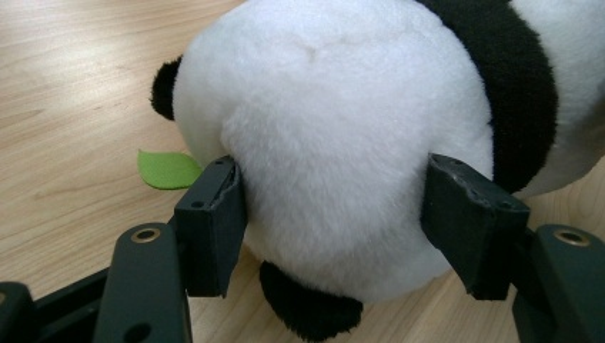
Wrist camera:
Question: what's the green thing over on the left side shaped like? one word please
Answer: leaf

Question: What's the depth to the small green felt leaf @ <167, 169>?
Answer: 17.7 cm

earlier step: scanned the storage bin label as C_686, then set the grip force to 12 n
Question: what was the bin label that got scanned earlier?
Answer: it was C_686

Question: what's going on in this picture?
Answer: a gripper's two dark jaws are on either side of a black and white plush toy lying on a light wood-look surface.

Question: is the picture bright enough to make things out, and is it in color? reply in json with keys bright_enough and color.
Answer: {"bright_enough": true, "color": true}

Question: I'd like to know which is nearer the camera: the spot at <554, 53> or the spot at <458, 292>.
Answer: the spot at <554, 53>

